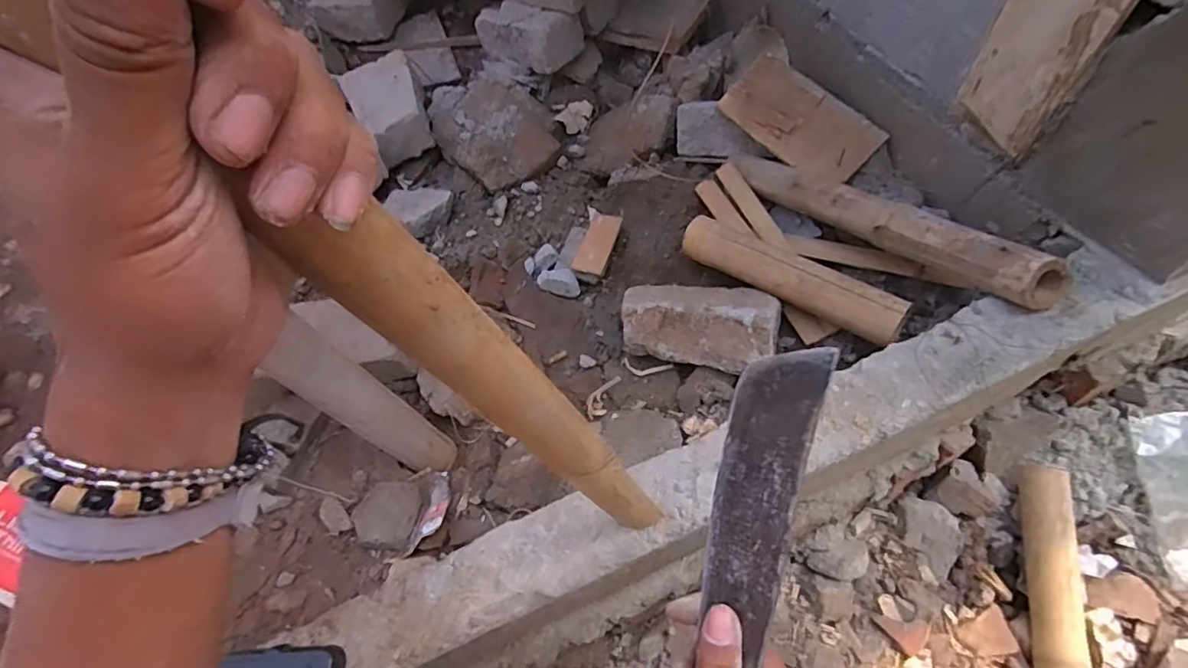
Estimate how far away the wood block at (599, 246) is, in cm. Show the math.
Endpoints: (607, 215), (585, 275)
Actual size ≈ 8.7 cm
Apparent size = √((607 - 585)² + (275 - 215)²) = 64 px
Focal length ≈ 590 px
Depth = focal length × actual size / apparent size = 590 × 8.7 / 64 = 80.2 cm
